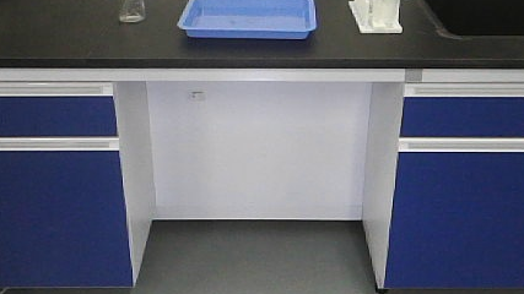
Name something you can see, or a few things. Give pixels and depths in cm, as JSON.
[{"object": "blue plastic tray", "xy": [257, 12], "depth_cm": 160.0}, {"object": "white test tube rack", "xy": [376, 6], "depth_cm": 146.1}]
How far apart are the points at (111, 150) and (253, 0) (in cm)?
54.0
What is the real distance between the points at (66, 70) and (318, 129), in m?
0.767
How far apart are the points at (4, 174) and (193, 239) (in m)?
0.667
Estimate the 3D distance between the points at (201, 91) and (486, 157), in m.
0.798
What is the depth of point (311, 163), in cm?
186.3
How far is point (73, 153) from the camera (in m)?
1.468
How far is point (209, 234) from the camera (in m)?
1.973
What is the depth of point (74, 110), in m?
1.408
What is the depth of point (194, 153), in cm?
185.9
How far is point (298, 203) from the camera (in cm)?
192.8
